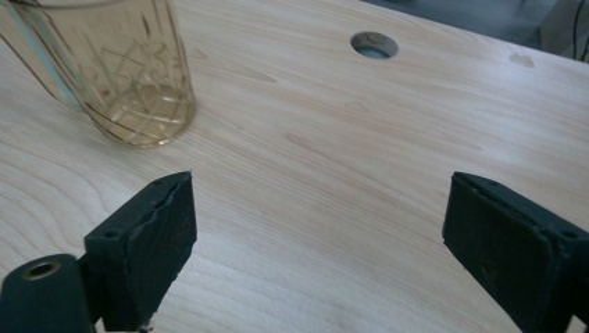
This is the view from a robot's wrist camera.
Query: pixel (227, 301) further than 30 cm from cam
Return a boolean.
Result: False
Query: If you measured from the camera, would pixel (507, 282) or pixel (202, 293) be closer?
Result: pixel (507, 282)
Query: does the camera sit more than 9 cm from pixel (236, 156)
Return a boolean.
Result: True
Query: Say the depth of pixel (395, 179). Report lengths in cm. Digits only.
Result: 21
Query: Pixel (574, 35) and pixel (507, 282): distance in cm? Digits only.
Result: 185
